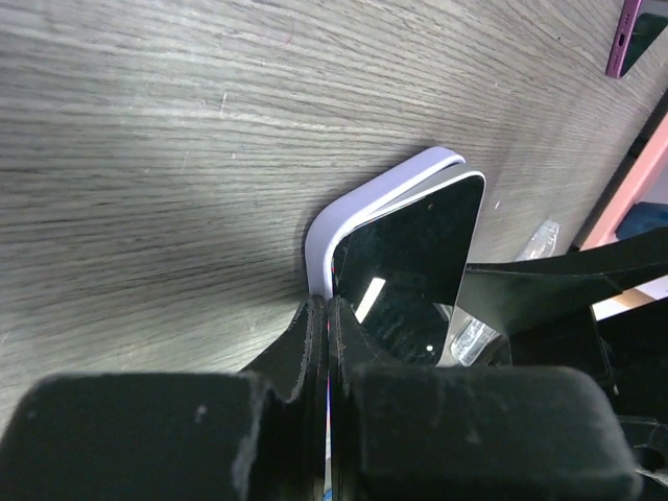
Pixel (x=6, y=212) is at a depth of 7 cm.
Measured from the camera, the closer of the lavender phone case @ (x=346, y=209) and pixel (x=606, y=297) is the lavender phone case @ (x=346, y=209).
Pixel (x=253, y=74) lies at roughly 9 cm from the camera.
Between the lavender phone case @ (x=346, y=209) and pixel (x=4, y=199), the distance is 9 cm.
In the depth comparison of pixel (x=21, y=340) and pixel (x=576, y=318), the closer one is pixel (x=21, y=340).
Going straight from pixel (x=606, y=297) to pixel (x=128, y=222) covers 22 cm.
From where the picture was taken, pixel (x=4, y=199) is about 7 cm away.
